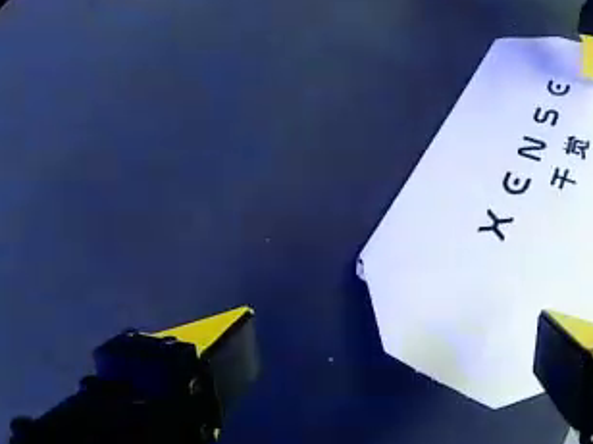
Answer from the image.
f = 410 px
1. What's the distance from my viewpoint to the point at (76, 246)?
0.269 m
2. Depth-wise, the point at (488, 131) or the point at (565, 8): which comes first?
The point at (488, 131)
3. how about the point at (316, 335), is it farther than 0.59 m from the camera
No
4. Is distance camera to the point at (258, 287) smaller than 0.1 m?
No
